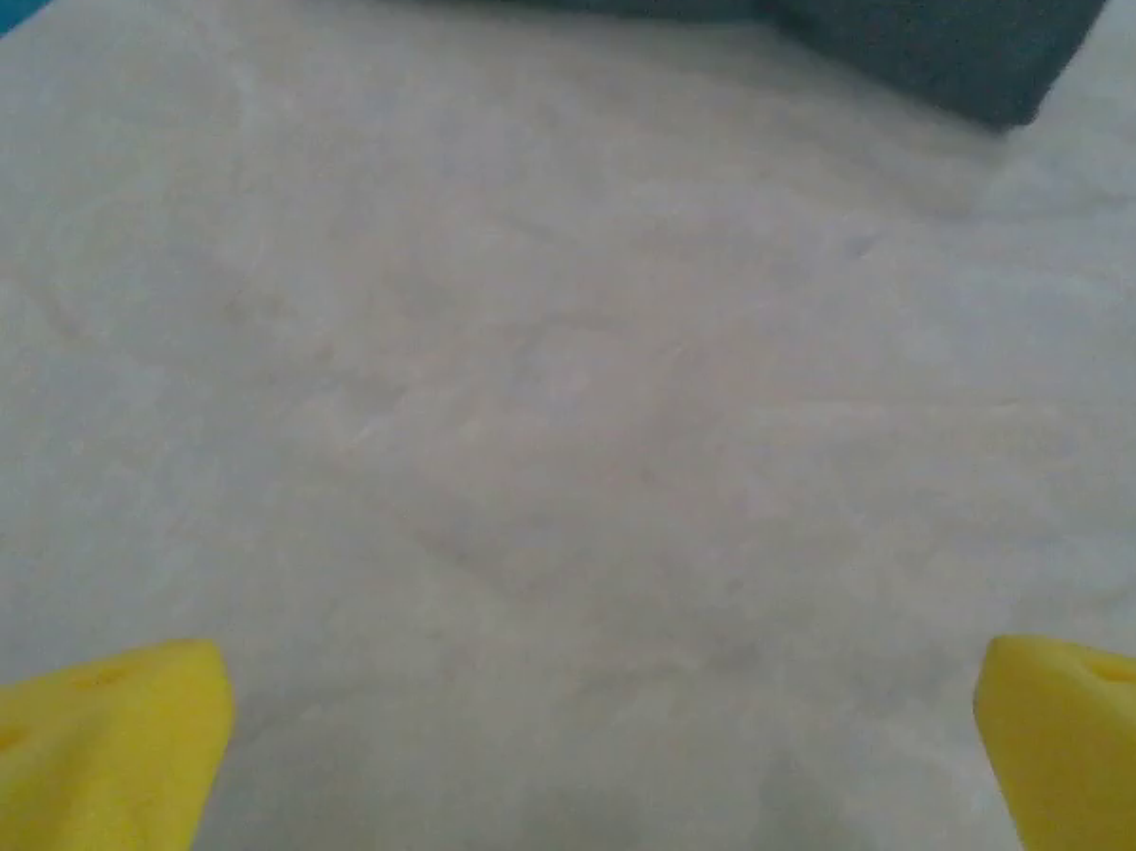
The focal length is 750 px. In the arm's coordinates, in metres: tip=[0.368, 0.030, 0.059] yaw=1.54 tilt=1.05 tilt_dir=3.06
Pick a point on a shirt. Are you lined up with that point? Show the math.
Shirt: pixel (911, 18)
Spot straight below the gripper: (581, 739)
Offset right in the picture ≈ 0.092 m
Offset up in the picture ≈ 0.188 m
Picture right, in the arm's axes = (cos(yaw), sin(yaw)) = (cos(1.54), sin(1.54)) = (0.031, 1.000)
Picture up, in the arm's axes = (-sin(yaw), cos(yaw)) = (-1.000, 0.031)
Move = offset right * picture right + offset up * picture up = 0.092 * (0.031, 1.000) + 0.188 * (-1.000, 0.031) = (-0.185, 0.098) m
New position = tip + move = (0.368, 0.030) + (-0.185, 0.098) = (0.183, 0.128) m
Length of the move = sqrt((-0.185)^2 + 0.098^2) = 0.209 m
Lined up (within 0.02 m)? 0.209 >= 0.02, so no
